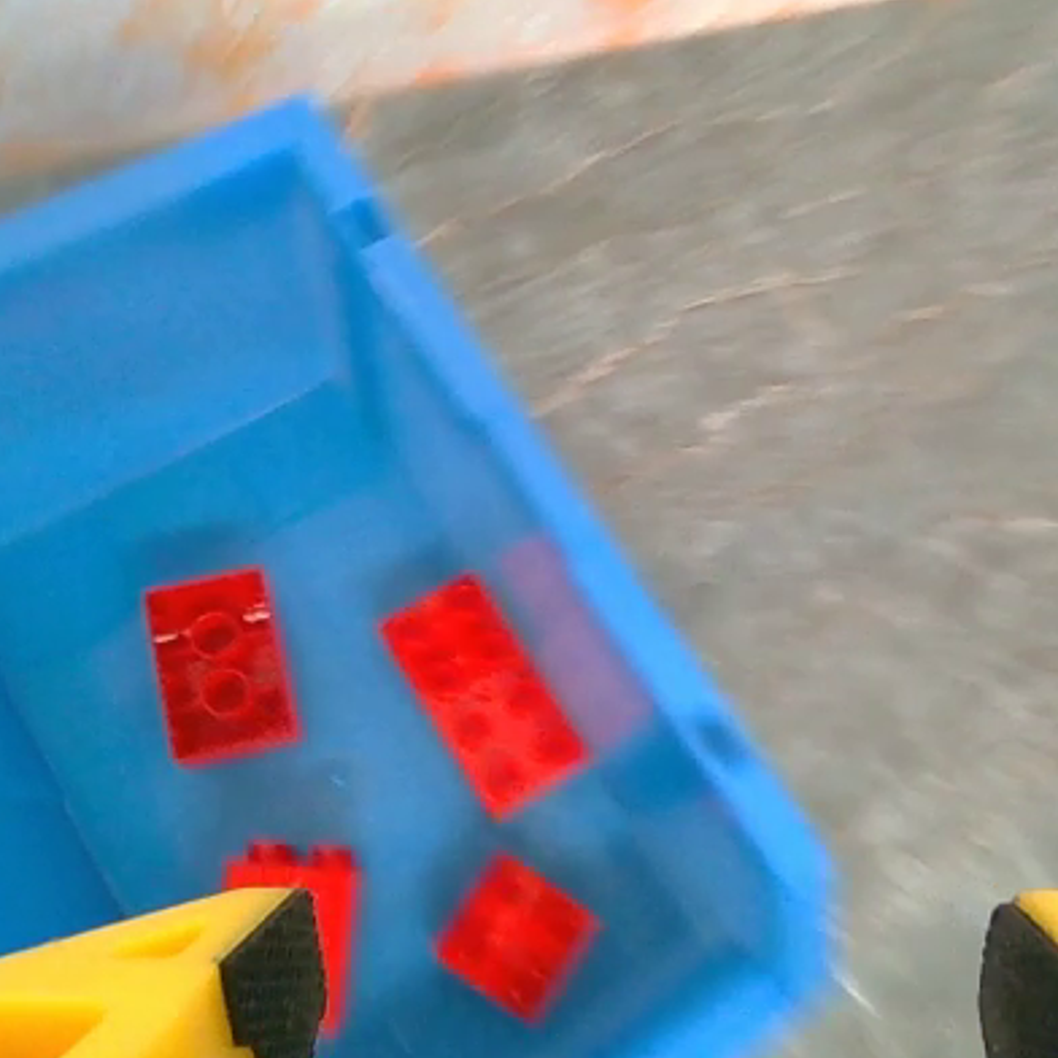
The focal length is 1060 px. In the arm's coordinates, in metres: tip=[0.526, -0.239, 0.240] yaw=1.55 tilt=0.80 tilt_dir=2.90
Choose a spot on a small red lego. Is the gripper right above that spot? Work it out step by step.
Small red lego: pixel (519, 935)
Going straight down, the gripper lands at: (501, 913)
Gap right in the image ≈ 0.005 m
Gap up in the image ≈ -0.006 m
Image right, in the arm's axes = (cos(yaw), sin(yaw)) = (cos(1.55), sin(1.55)) = (0.021, 1.000)
Image up, in the arm's axes = (-sin(yaw), cos(yaw)) = (-1.000, 0.021)
Move = gap right × image right + gap up × image up = 0.005 × (0.021, 1.000) + (-0.006) × (-1.000, 0.021) = (0.006, 0.005) m
Goal = tip + move = (0.526, -0.239) + (0.006, 0.005) = (0.532, -0.234) m
Distance to move = √(0.006² + 0.005²) = 0.008 m
Lined up (within 0.02 m)? 0.008 < 0.02, so yes
